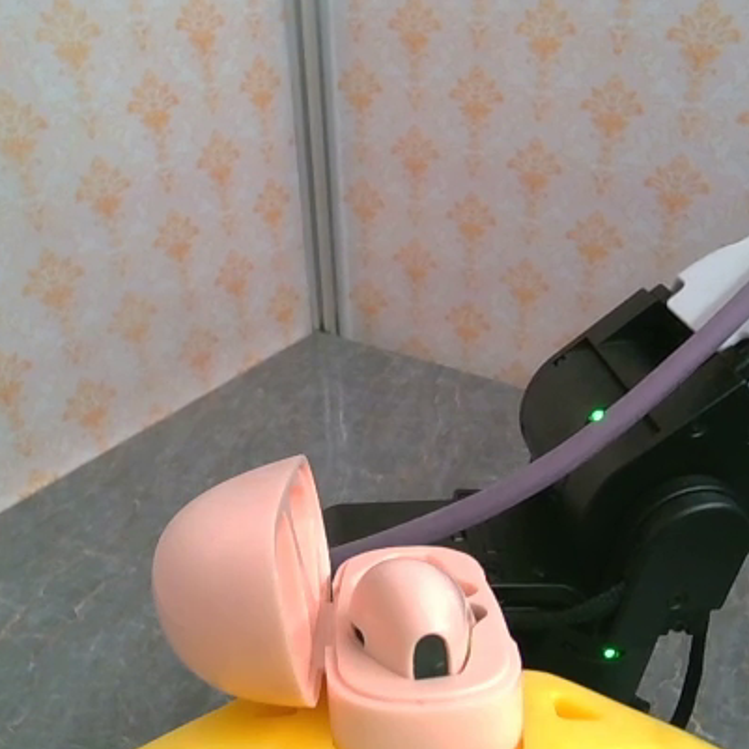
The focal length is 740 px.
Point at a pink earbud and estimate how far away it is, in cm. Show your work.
Position in the image: (409, 609)
Edges: (350, 609), (470, 627)
Span in the image = sqrt((470 - 350)**2 + (627 - 609)**2) = 121 px
Physical span ~ 1.2 cm
Distance from the camera = focal length * physical span / span in the image = 740 * 1.2 / 121 = 7.3 cm
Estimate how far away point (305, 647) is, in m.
0.072
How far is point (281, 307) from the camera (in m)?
0.904
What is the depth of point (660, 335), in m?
0.228
